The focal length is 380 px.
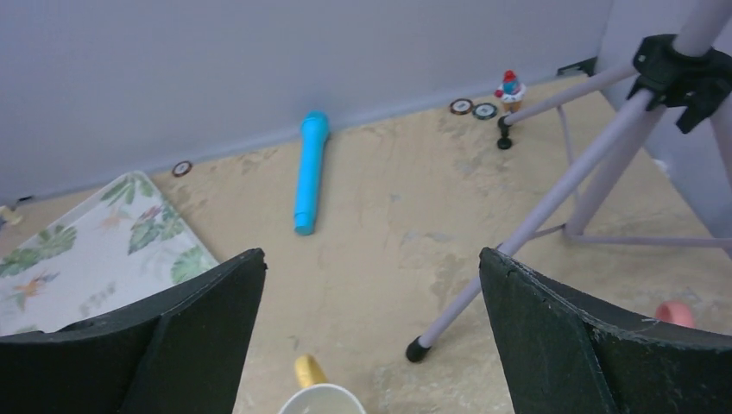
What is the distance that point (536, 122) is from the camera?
559mm

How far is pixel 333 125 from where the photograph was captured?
66.7 cm

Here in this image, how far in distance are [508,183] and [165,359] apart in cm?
48.7

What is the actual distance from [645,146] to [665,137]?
3.7cm

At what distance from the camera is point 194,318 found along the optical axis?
3.54 inches

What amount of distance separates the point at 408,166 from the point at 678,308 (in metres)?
0.36

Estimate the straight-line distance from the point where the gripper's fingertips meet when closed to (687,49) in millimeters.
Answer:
247

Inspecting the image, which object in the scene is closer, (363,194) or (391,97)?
(363,194)

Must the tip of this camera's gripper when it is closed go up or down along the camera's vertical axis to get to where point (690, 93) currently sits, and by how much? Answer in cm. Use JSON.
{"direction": "up", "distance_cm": 10.1}

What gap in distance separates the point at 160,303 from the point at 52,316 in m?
0.63

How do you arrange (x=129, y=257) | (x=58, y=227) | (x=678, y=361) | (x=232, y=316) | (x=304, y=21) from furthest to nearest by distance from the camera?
(x=58, y=227)
(x=129, y=257)
(x=304, y=21)
(x=232, y=316)
(x=678, y=361)

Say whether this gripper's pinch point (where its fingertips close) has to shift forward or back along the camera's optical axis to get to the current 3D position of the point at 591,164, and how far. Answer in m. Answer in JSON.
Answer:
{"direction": "forward", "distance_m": 0.117}

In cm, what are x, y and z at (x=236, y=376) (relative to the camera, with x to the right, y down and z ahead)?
(-4.3, 5.3, 11.9)

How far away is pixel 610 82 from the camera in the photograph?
1.039 ft

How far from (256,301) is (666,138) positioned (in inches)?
22.39

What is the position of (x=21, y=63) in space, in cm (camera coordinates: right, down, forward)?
(-53.2, -22.5, 56.1)

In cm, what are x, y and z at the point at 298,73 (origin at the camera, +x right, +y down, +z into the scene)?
(-12.0, -22.3, 60.3)

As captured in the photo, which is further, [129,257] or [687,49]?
[129,257]

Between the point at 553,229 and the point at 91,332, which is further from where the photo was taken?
the point at 553,229

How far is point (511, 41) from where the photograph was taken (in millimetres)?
585

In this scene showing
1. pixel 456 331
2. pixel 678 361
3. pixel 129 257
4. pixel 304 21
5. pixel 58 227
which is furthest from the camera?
pixel 58 227

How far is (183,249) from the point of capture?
56.0cm

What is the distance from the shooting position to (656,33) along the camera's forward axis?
1.554 ft

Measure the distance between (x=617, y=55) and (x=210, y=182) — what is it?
689 mm

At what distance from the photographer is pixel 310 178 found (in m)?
0.56

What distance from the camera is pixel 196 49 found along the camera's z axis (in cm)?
56.2

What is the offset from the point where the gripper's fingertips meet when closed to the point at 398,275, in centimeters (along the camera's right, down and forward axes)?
(3.3, 5.1, 31.0)
